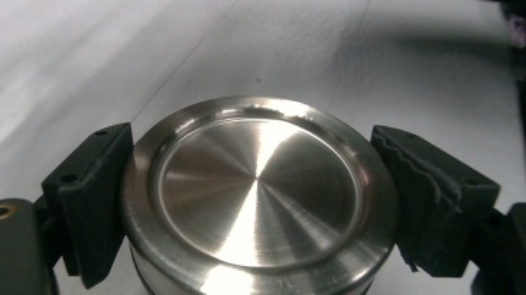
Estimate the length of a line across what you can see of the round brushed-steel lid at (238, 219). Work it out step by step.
True span ≈ 6.9 cm
Opposite edges: (124, 219), (395, 219)
Span in pixels = 395 - 124 = 271 px
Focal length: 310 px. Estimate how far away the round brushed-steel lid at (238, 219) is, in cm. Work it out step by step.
Depth = focal length × true span / span in pixels = 310 × 6.9 / 271 = 7.9 cm
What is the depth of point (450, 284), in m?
0.129
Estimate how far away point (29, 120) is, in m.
0.160
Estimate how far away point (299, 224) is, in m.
0.079
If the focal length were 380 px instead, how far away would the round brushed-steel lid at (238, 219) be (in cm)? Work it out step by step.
Depth = focal length × true span / span in pixels = 380 × 6.9 / 271 = 9.7 cm
